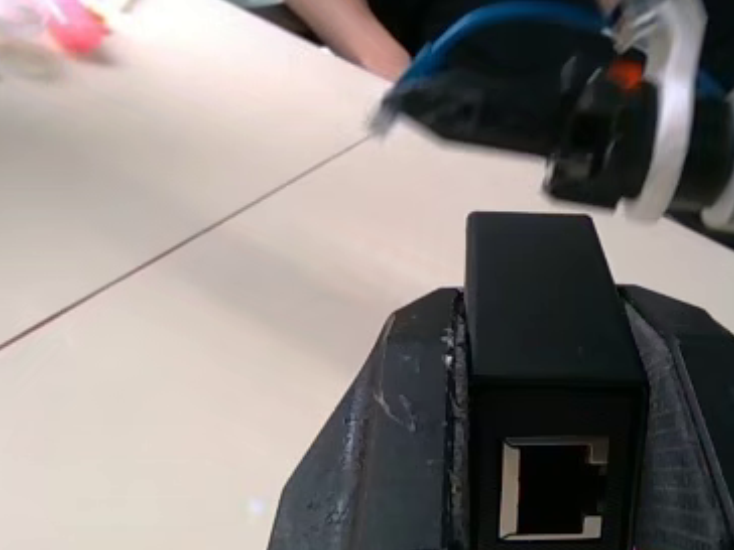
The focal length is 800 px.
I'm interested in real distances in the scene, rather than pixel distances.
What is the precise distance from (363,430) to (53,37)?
520 millimetres

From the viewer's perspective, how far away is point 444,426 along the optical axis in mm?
66

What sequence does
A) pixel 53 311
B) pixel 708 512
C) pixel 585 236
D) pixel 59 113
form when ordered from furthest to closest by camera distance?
pixel 59 113
pixel 53 311
pixel 585 236
pixel 708 512

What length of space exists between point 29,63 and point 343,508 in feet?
1.609

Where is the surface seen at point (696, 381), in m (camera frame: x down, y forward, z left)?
(0.010, 0.068, -0.030)

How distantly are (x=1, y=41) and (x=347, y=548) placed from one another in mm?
512

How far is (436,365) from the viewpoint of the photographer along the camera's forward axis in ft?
0.238

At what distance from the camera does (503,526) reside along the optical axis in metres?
0.079

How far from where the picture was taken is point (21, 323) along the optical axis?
0.299 meters

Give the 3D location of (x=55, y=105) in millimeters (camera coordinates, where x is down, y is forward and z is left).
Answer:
(-94, 456, 171)

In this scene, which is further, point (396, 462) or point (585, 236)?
point (585, 236)

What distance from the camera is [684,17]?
294mm

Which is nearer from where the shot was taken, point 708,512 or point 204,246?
point 708,512

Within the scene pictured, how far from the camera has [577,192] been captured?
0.318m

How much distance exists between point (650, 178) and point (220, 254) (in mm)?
196

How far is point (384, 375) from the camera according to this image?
72 millimetres

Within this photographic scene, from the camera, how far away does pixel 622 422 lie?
7.3 cm

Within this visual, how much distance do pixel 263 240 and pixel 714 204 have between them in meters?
0.212

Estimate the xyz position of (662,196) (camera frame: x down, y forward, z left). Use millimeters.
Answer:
(-31, 306, -118)

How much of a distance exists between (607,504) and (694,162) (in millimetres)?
257

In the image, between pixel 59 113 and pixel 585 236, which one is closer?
pixel 585 236

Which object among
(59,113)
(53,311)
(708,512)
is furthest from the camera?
(59,113)

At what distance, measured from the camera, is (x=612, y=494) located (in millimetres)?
76
